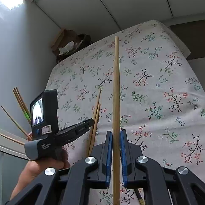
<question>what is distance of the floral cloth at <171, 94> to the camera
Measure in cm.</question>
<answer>The depth is 25.1 cm.</answer>
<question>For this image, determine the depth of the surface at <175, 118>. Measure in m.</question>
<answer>The camera is 0.227 m from the surface at <175, 118>.</answer>
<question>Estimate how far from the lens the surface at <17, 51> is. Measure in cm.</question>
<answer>Looks like 58.7 cm.</answer>
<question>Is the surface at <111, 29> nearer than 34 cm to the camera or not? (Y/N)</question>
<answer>N</answer>
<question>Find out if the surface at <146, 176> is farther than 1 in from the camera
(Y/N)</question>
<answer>Y</answer>
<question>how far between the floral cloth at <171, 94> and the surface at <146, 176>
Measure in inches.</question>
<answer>Approximately 9.2 in.</answer>
